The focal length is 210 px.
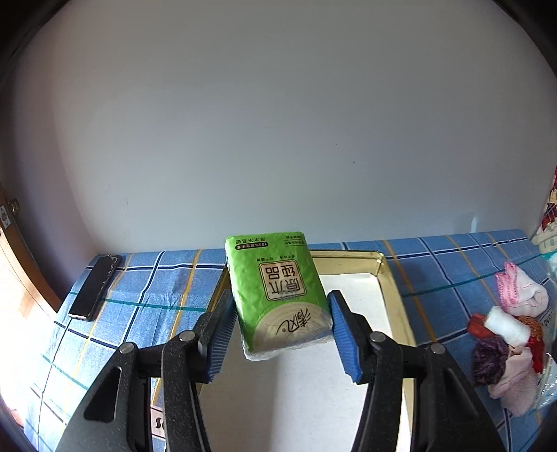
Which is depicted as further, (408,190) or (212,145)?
(408,190)

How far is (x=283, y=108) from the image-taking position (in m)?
0.23

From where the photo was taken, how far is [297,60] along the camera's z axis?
19.1 centimetres

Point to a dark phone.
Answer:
(94, 289)

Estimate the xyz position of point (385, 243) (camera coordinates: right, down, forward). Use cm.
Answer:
(17.9, 0.6, 33.7)

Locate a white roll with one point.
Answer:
(505, 322)

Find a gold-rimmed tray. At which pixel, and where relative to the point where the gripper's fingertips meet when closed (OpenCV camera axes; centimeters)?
(395,296), offset (12.0, 2.4, 6.5)

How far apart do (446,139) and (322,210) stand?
246 millimetres

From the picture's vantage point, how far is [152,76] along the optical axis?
185 millimetres

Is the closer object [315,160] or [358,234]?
[315,160]

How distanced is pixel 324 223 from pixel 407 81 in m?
0.26

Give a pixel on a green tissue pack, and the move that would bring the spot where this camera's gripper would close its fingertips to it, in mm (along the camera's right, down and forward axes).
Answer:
[279,292], offset (0, -11, -36)

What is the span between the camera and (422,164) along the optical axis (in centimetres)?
26.5

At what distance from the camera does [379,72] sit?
0.630ft

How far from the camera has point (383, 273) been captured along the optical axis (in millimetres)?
235

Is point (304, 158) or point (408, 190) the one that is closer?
point (304, 158)

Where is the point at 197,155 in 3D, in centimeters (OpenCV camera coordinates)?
(-11.4, -11.5, 26.1)

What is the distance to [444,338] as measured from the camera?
0.18m

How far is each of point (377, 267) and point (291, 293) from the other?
0.651ft

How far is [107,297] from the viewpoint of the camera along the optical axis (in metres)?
0.26

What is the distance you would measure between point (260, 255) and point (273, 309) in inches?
1.12
